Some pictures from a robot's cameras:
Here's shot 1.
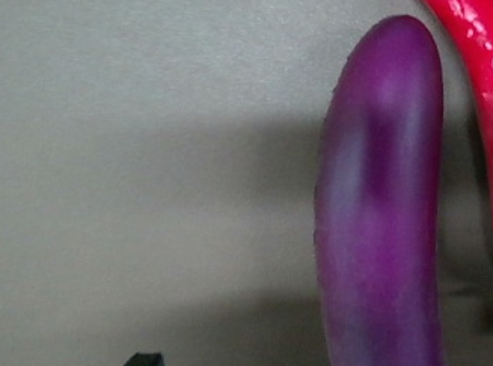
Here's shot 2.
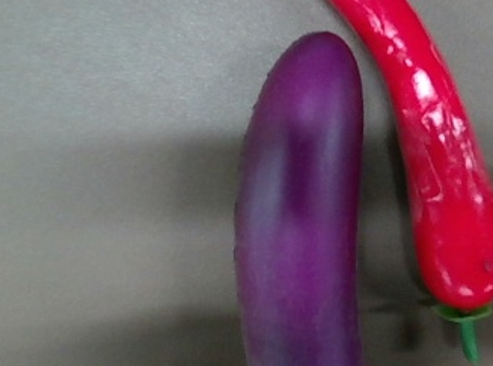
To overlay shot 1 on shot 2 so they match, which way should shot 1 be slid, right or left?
left

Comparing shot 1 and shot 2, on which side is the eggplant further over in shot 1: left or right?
right

